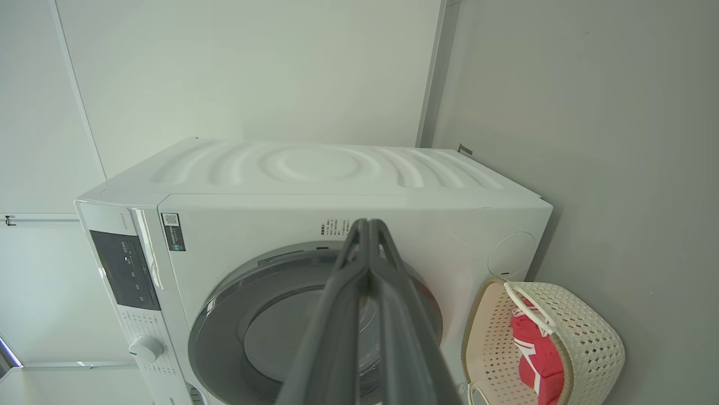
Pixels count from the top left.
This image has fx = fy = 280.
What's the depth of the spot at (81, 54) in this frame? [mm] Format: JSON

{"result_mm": 660}

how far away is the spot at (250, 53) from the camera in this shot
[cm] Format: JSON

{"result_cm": 70.5}

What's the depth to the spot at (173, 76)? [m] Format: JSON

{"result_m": 0.700}

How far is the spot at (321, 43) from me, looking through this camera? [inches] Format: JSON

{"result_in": 28.6}

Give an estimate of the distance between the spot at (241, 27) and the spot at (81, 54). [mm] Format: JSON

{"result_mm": 409}

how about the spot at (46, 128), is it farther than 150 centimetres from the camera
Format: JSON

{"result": false}

